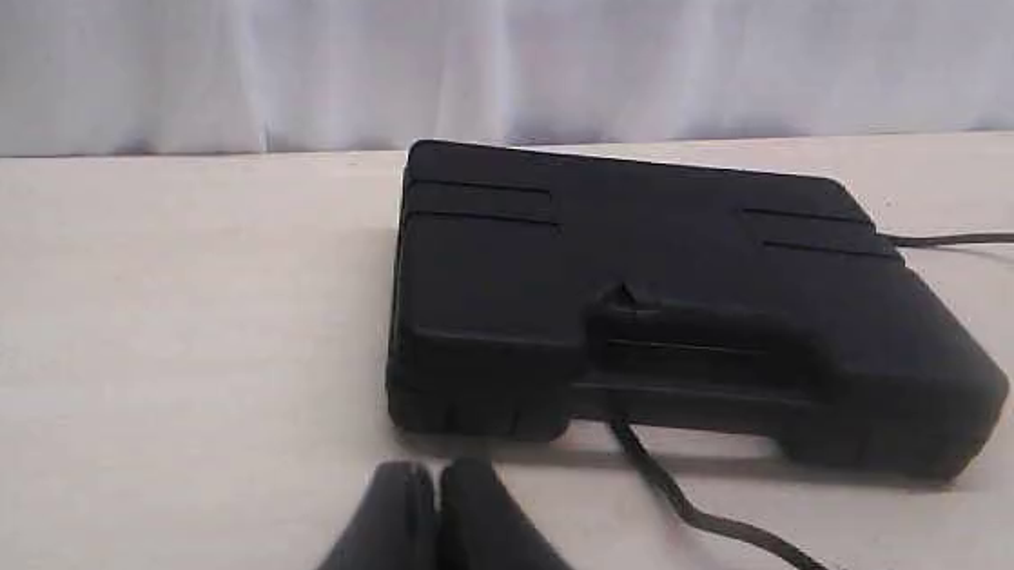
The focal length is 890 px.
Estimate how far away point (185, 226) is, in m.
0.56
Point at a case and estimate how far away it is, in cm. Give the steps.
Pixel: (668, 296)
Edge pixels: (395, 283), (969, 335)
Size in pixels = √((969 - 395)² + (335 - 283)²) = 576 px
True size ≈ 25.7 cm
Distance = focal length × true size / size in pixels = 890 × 25.7 / 576 = 39.7 cm
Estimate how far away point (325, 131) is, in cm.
66.2
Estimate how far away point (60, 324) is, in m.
0.46
